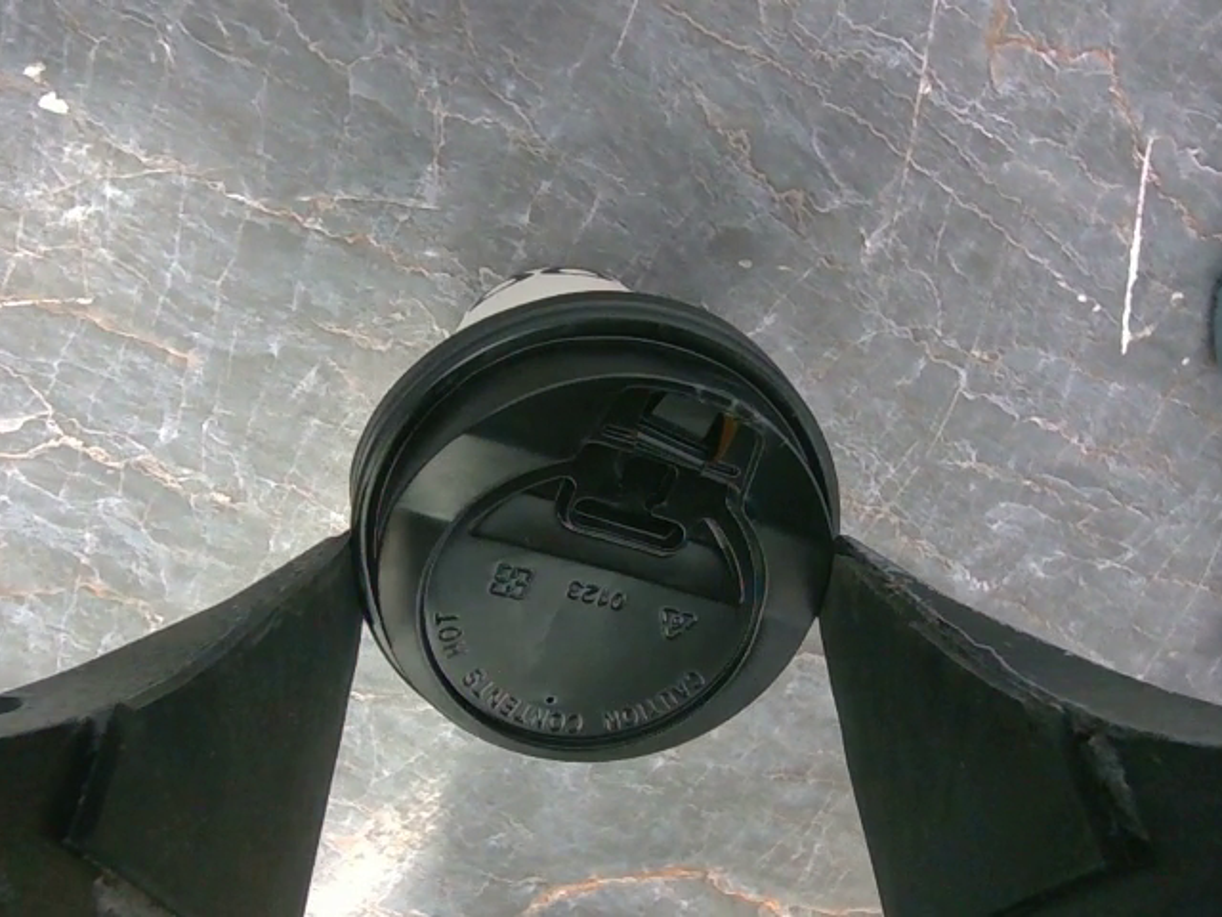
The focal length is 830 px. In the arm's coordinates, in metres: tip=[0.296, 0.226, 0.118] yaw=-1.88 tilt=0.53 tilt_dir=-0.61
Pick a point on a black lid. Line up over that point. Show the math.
Black lid: pixel (594, 497)
Going straight down, the gripper lands at: (590, 554)
Error right in the image ≈ -0.001 m
Error up in the image ≈ 0.016 m
Image right, in the arm's axes = (cos(yaw), sin(yaw)) = (cos(-1.88), sin(-1.88)) = (-0.304, -0.953)
Image up, in the arm's axes = (-sin(yaw), cos(yaw)) = (0.953, -0.304)
Move = error right × image right + error up × image up = -0.001 × (-0.304, -0.953) + 0.016 × (0.953, -0.304) = (0.016, -0.004) m
Target = tip + move = (0.296, 0.226) + (0.016, -0.004) = (0.312, 0.222) m
Length of the move = √(0.016² + (-0.004)²) = 0.016 m
Lined up before moving (within 0.02 m)? 0.016 < 0.02, so yes
